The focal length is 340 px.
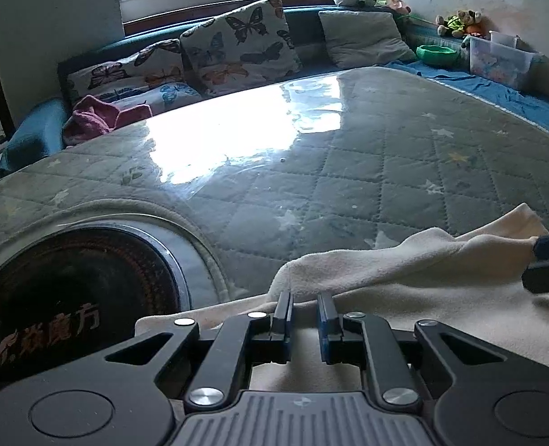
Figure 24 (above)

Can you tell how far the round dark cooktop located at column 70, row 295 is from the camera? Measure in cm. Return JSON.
{"estimate_cm": 21.1}

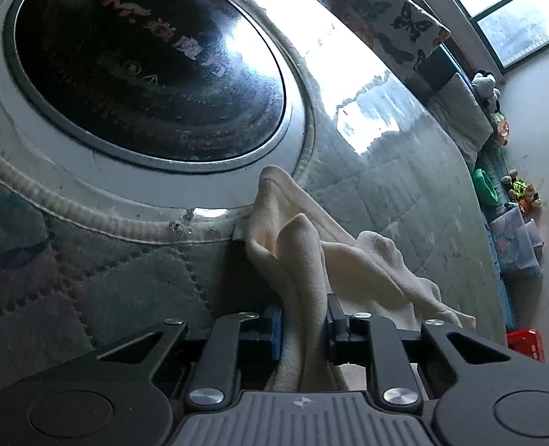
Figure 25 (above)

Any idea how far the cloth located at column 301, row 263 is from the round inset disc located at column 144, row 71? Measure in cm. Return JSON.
{"estimate_cm": 15.2}

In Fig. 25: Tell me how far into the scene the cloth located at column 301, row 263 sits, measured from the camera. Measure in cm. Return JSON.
{"estimate_cm": 15.7}

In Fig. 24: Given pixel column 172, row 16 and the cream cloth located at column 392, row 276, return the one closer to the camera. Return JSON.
{"estimate": "cream cloth located at column 392, row 276"}

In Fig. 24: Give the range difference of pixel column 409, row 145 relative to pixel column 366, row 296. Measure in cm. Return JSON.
{"estimate_cm": 15.8}

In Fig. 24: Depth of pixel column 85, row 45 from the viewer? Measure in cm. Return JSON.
{"estimate_cm": 139.9}

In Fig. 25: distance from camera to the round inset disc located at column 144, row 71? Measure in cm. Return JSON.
{"estimate_cm": 18.3}

